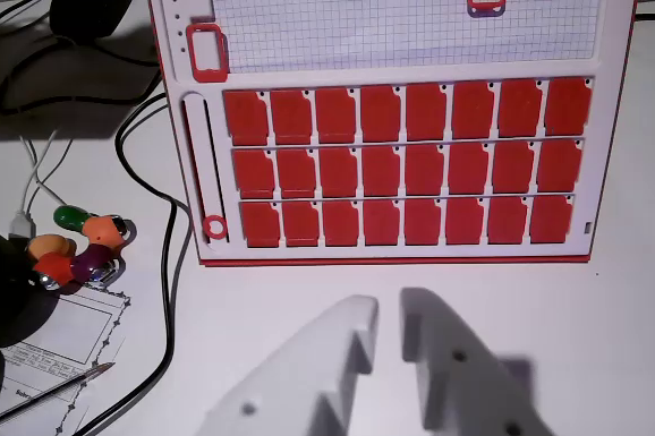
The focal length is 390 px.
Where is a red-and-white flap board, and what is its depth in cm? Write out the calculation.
Location: (391, 130)
Edges: (176, 132), (612, 132)
Span in pixels = 612 − 176 = 436 px
Physical span ≈ 30.4 cm
Depth = focal length × physical span / span in pixels = 390 × 30.4 / 436 = 27.2 cm
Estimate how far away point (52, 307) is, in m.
0.32
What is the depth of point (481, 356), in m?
0.08
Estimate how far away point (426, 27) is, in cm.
25.3
